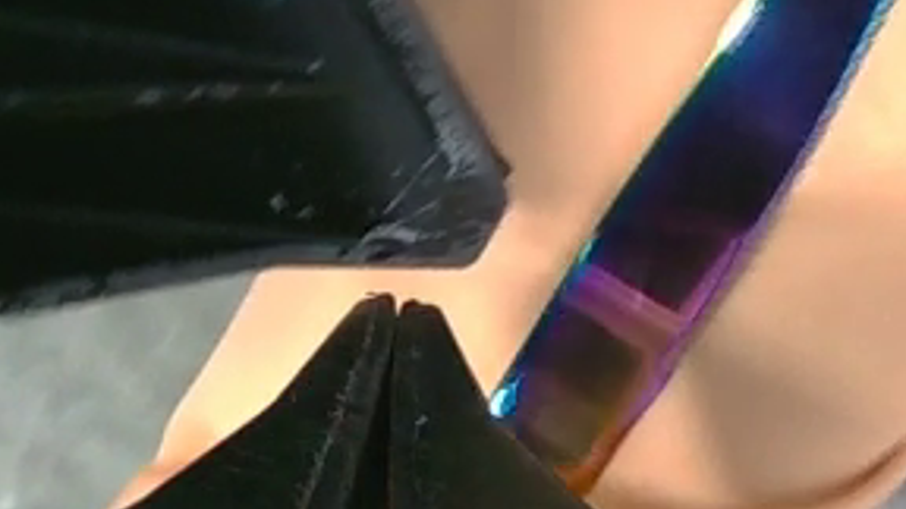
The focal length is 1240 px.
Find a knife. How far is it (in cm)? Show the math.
Pixel: (750, 127)
Edges: (702, 78), (812, 151)
Size in pixels = √((812 − 702)² + (151 − 78)²) = 132 px
True size ≈ 1.6 cm
Depth = focal length × true size / size in pixels = 1240 × 1.6 / 132 = 15.0 cm
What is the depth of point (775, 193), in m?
0.156
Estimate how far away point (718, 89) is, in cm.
15.5
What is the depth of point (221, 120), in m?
0.125
